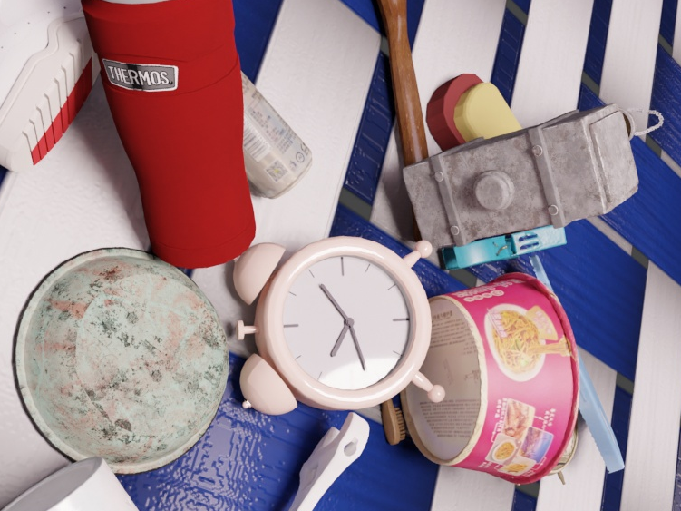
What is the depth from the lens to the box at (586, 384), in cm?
82.8
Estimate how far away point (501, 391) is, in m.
0.651
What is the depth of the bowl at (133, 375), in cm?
56.1
